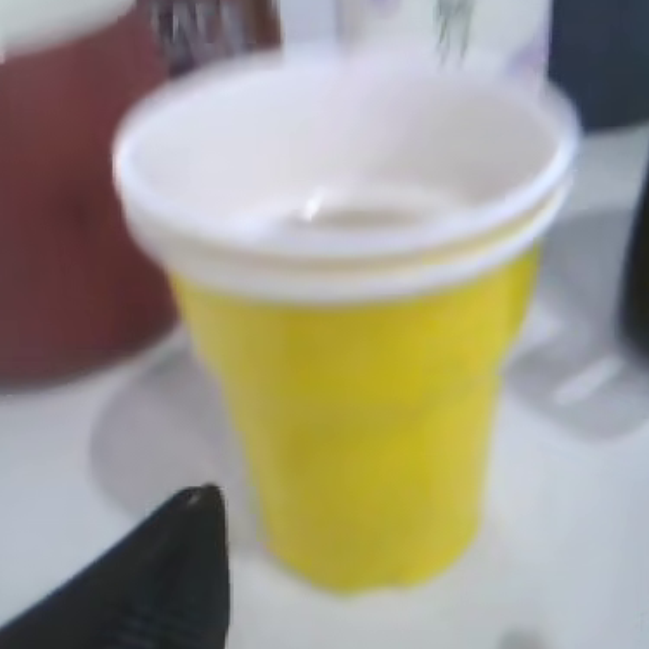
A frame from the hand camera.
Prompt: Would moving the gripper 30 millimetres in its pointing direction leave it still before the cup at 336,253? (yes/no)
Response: No

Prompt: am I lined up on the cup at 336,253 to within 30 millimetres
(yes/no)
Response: No

